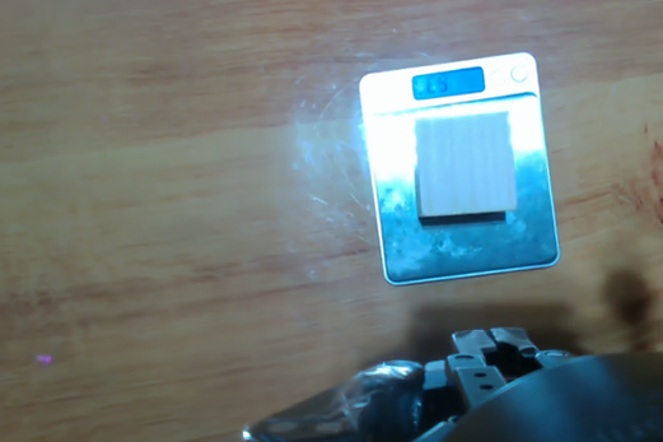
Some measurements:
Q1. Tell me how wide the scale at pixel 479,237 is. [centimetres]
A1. ~10.4 cm.

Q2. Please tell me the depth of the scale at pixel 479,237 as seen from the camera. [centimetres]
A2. ~34.0 cm.

